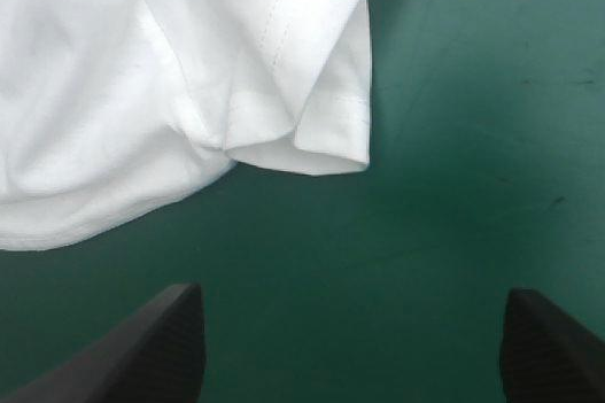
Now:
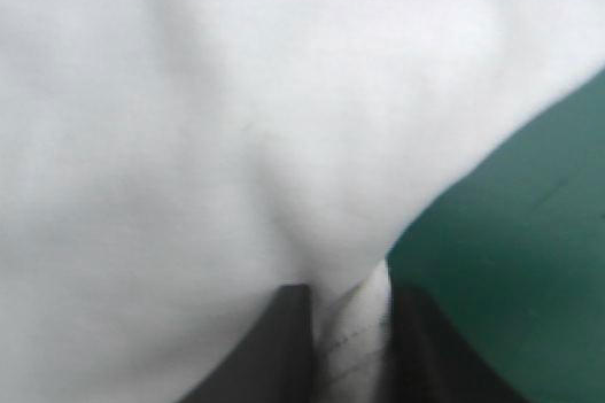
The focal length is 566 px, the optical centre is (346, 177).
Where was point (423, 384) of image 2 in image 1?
on the gripper
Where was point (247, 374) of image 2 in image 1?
on the gripper
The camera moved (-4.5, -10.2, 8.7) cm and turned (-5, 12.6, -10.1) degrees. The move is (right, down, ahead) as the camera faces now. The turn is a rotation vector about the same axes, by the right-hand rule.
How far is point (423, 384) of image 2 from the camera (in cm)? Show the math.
In image 1: it moves with the camera, so can't triangulate
Depth ≈ 8.6 cm
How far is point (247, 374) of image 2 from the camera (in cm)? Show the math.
In image 1: it moves with the camera, so can't triangulate
Depth ≈ 8.3 cm
